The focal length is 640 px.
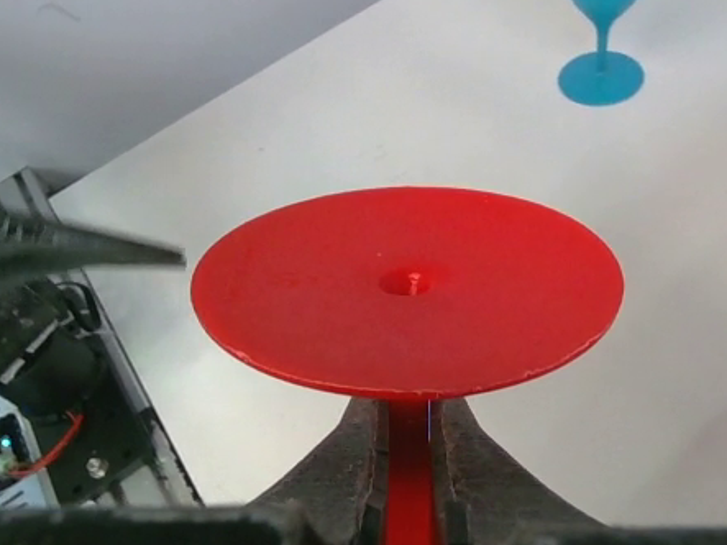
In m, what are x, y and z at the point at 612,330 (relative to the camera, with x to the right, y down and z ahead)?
(0.168, 0.039, 0.419)

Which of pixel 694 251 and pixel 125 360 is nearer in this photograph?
pixel 694 251

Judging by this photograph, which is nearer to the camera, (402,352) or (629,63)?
(402,352)

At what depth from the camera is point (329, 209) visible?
13.7 cm

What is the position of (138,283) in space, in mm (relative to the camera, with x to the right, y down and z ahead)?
(-191, 10, 565)

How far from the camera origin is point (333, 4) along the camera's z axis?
782 millimetres

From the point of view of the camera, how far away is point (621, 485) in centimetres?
35.8

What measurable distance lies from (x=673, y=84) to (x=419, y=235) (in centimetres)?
51.4

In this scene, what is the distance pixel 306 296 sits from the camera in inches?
4.38

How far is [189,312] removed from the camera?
1.741ft

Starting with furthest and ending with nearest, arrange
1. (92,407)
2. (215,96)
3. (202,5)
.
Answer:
(215,96) > (202,5) > (92,407)

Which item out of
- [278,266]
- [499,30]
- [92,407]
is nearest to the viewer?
[278,266]

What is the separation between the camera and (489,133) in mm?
563

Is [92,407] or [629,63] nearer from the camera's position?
[92,407]

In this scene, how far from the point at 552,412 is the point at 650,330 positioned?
89 mm

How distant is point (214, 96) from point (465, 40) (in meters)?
0.301

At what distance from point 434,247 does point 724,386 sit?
337mm

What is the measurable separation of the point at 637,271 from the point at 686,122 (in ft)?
0.524

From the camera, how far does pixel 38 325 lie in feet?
1.370

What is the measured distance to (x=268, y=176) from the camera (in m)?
0.605

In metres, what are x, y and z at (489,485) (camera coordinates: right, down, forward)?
(0.017, 0.028, 0.082)

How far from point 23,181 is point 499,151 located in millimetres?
492

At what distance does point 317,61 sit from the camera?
27.38 inches
